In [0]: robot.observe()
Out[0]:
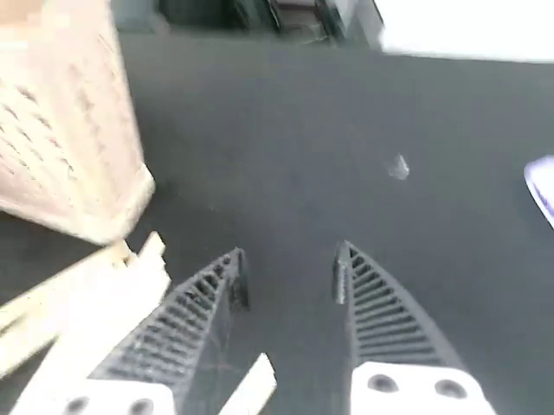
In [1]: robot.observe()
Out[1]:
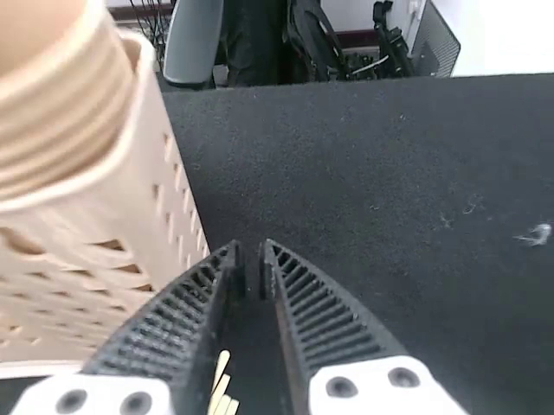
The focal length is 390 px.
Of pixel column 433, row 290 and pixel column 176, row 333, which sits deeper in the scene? pixel column 433, row 290
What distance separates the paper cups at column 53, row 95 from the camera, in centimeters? ~10.0 centimetres
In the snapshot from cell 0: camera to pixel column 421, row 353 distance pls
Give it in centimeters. ~8.6 centimetres
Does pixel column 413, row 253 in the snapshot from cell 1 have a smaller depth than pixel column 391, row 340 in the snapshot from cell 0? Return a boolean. false
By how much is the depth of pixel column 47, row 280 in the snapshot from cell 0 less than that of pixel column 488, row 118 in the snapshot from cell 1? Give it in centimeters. 7.9 centimetres
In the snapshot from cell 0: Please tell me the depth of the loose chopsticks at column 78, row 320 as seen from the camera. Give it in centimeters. ~24.7 centimetres
